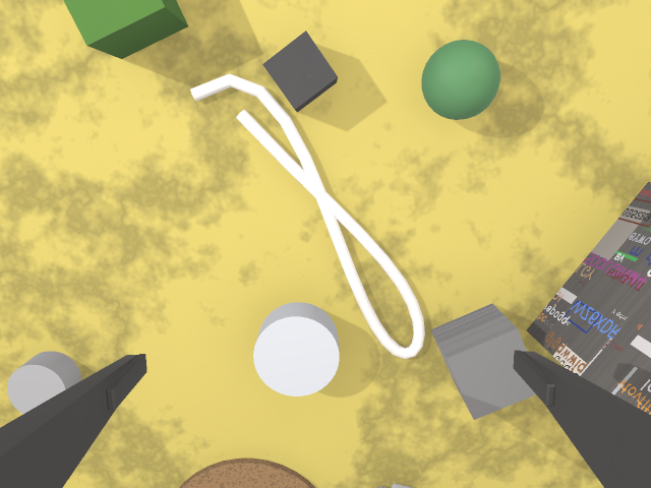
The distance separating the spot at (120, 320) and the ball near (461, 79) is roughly 0.193 m.
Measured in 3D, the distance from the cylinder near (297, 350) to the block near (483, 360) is 0.083 m.
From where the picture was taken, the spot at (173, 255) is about 0.240 m away.
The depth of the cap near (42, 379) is 0.237 m.
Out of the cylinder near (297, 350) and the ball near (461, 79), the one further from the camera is the cylinder.
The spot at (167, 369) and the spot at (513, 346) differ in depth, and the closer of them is the spot at (513, 346).
